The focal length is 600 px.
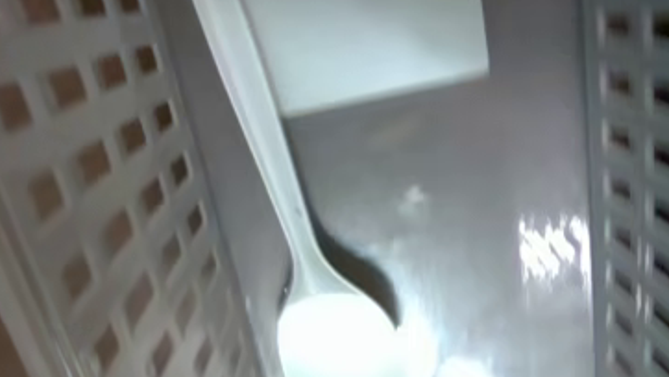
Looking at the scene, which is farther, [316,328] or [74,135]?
[316,328]

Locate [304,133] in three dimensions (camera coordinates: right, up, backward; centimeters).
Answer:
(-0.8, 1.4, -16.5)

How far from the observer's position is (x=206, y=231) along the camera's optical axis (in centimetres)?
16.0

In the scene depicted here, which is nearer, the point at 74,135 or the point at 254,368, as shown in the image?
the point at 74,135

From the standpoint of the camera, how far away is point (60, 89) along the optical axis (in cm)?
10.2

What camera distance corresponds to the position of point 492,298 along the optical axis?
7.10 inches

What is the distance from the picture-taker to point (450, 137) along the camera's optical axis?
16.5 centimetres

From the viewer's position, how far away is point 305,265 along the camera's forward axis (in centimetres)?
17.5

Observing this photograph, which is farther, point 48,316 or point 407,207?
point 407,207

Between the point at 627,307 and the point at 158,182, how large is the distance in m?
0.13

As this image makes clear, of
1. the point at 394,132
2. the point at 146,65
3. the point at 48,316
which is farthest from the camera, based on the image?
the point at 394,132

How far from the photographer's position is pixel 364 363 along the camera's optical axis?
0.609ft

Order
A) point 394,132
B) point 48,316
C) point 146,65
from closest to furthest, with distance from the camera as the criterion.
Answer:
point 48,316 → point 146,65 → point 394,132

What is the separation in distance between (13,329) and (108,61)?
5.8 centimetres

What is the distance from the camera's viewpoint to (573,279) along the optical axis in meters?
0.18

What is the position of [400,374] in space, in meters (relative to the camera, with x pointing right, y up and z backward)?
(0.021, -0.059, -0.188)

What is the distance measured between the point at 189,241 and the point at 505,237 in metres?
0.09

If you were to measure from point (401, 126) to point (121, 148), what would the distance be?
7.5cm

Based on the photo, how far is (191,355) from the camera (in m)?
0.13

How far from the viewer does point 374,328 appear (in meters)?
0.18

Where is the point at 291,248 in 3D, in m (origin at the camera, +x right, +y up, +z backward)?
(-0.013, -0.018, -0.174)

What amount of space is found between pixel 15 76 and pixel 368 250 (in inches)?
4.24

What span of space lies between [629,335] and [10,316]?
15.1cm
